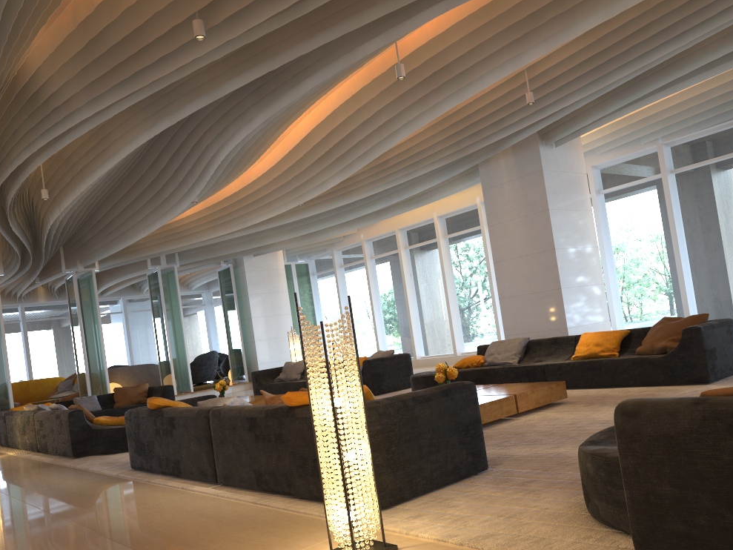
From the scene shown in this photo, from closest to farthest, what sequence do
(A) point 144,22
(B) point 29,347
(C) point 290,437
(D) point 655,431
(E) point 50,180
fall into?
(D) point 655,431, (C) point 290,437, (A) point 144,22, (E) point 50,180, (B) point 29,347

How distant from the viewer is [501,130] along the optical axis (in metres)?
9.55

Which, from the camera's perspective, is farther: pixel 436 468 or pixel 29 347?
pixel 29 347

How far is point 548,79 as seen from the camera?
26.9 ft

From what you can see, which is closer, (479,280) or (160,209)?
(160,209)

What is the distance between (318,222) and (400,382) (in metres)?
5.55

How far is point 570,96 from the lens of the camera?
27.6 ft

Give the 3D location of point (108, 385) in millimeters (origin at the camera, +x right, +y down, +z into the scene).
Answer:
(-5951, 2547, 15228)

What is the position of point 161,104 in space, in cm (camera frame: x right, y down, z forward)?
(-216, -180, 712)

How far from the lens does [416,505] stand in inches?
137

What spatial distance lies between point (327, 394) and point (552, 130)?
323 inches

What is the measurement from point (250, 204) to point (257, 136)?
14.3ft

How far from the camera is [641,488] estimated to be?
224 centimetres

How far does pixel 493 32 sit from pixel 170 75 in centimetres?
316

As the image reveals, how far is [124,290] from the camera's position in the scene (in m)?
22.7

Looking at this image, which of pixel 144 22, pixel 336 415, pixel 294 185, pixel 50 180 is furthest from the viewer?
pixel 294 185

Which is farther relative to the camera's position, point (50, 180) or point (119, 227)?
point (119, 227)

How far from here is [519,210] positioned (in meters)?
10.7

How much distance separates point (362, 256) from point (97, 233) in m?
6.84

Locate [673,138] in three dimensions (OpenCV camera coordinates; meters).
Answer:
(5.20, -2.30, 11.13)

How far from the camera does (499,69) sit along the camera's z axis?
722cm

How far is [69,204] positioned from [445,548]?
9393 mm

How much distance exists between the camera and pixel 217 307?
973 inches
